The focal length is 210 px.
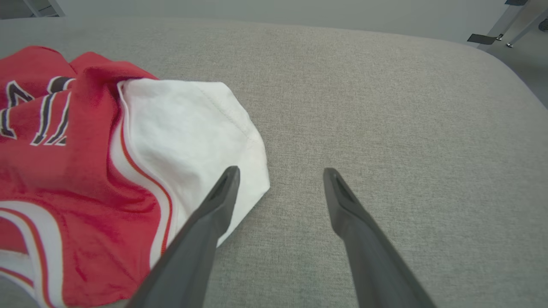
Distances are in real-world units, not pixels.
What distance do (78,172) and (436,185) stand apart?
26.5cm

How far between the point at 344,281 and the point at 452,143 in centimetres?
17.1

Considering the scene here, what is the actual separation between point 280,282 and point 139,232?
4.01 inches

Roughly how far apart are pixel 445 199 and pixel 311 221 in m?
0.115

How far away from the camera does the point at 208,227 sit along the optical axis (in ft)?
0.239

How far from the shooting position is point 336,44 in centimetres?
29.7

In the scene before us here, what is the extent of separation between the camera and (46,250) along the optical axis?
0.442 ft

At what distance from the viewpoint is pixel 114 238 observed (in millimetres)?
141

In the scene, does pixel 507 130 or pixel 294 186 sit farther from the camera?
pixel 507 130

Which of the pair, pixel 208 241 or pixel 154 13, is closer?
pixel 208 241

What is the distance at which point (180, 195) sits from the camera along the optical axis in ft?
0.455

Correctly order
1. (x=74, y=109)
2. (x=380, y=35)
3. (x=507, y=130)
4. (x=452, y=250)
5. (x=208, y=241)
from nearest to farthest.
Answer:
(x=208, y=241), (x=74, y=109), (x=452, y=250), (x=507, y=130), (x=380, y=35)

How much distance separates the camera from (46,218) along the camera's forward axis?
14.3 cm

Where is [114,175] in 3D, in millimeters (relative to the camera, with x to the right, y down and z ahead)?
(-103, 15, 134)

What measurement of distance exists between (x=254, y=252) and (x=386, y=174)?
0.409 feet

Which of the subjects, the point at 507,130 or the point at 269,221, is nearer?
the point at 269,221

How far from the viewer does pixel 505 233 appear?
0.158 meters

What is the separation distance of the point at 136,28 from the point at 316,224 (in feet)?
1.196

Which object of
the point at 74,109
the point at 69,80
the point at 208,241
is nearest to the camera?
the point at 208,241

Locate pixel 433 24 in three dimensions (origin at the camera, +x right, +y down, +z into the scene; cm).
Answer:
(38.4, -30.7, 48.5)

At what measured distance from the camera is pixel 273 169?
0.577 ft

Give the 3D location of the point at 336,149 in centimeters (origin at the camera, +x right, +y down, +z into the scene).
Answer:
(5.7, -0.3, 18.9)

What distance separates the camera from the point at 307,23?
521mm
